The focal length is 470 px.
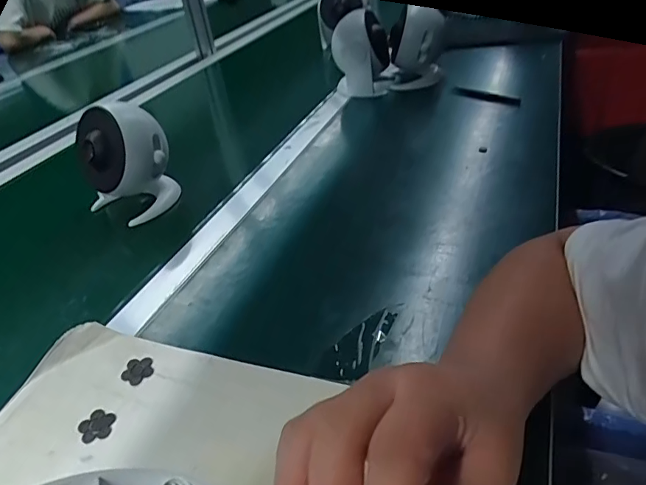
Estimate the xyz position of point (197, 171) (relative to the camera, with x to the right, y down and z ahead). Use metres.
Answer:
(-0.398, -0.225, 1.495)

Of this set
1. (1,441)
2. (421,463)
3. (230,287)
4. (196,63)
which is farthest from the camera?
(196,63)

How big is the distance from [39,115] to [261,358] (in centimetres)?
175.4

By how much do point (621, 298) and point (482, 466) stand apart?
0.150 meters

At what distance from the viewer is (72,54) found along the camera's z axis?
1.555 m

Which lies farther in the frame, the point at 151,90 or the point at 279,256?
the point at 151,90

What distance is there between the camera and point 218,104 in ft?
4.298

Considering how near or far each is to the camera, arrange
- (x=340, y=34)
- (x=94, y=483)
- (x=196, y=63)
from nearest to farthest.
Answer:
(x=94, y=483) < (x=340, y=34) < (x=196, y=63)

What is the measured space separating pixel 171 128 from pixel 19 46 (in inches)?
23.91

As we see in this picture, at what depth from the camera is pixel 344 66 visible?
34.52 inches

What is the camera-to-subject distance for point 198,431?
353 mm

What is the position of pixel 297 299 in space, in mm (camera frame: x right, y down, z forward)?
(-23, 53, 443)

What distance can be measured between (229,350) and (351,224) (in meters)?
0.196

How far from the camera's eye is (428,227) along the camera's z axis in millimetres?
515

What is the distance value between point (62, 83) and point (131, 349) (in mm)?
1692

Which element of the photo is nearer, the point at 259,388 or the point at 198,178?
the point at 259,388

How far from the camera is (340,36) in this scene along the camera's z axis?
0.829 metres

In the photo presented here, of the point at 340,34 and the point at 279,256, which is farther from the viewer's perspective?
the point at 340,34

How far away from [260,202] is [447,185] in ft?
0.778

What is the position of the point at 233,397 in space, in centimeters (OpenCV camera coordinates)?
(-7.0, 12.2, 37.2)

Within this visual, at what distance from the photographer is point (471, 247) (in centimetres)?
48.9

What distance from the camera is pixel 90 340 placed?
0.422 metres

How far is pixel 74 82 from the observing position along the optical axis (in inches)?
69.64
